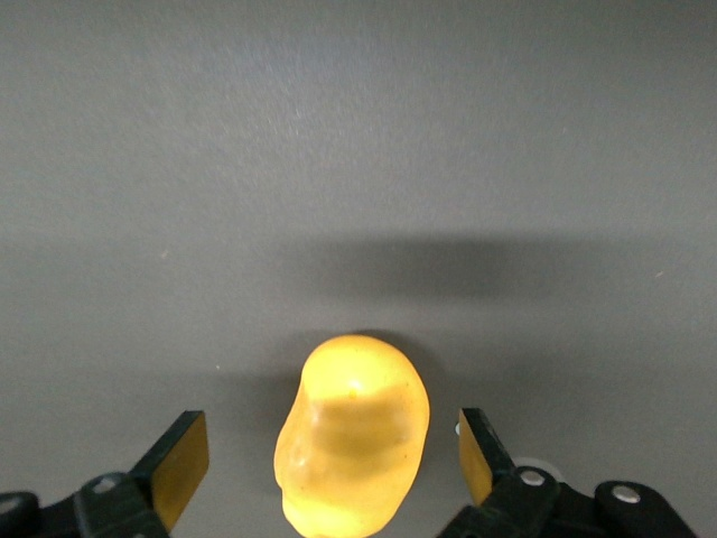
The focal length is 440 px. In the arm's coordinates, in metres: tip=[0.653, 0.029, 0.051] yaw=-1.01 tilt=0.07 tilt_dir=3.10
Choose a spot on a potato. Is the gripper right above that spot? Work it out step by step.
Potato: at (352, 437)
Where the gripper would land: (337, 425)
Offset right in the image ~ 0.007 m
Offset up in the image ~ -0.004 m
Image right, in the arm's axes = (cos(yaw), sin(yaw)) = (cos(-1.01), sin(-1.01)) = (0.532, -0.847)
Image up, in the arm's axes = (-sin(yaw), cos(yaw)) = (0.847, 0.532)
Move = offset right * image right + offset up * image up = 0.007 * (0.532, -0.847) + (-0.004) * (0.847, 0.532) = (0.000, -0.008) m
Goal = tip + move = (0.653, 0.029) + (0.000, -0.008) = (0.653, 0.021) m
Length of the move = sqrt(0.000**2 + (-0.008)**2) = 0.008 m
Lined up (within 0.02 m)? 0.008 < 0.02, so yes
